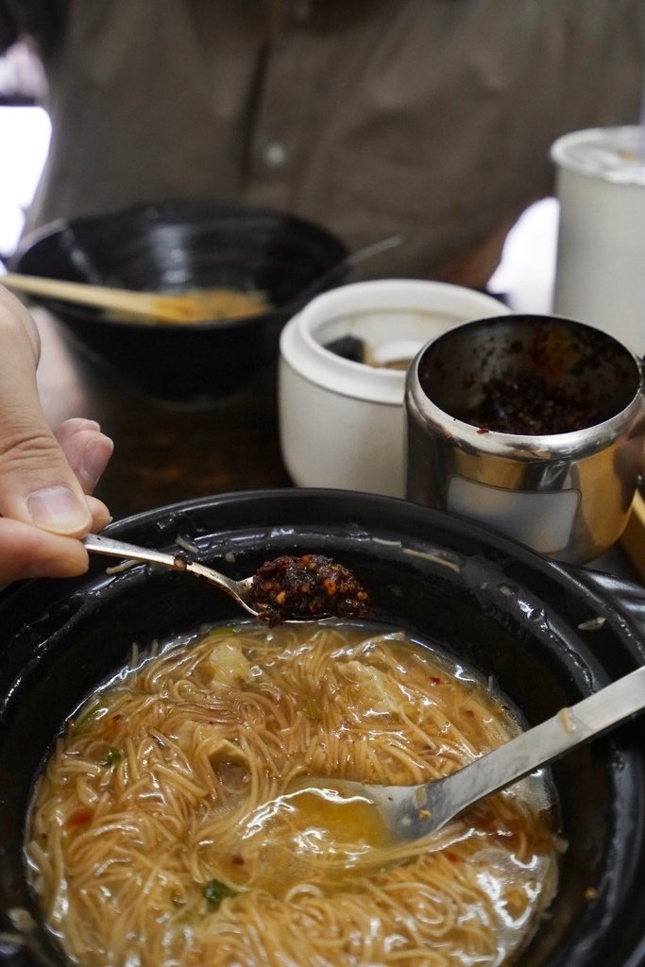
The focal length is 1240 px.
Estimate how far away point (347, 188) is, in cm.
66.1
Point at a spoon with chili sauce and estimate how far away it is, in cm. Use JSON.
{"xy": [267, 585], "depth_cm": 38.9}
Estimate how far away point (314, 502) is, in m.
0.400
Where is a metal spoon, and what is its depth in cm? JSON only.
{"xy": [238, 588], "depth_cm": 39.0}
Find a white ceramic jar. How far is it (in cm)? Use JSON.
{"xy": [360, 394], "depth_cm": 43.8}
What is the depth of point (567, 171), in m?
0.489
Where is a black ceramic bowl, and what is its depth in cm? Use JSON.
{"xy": [180, 268], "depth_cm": 60.1}
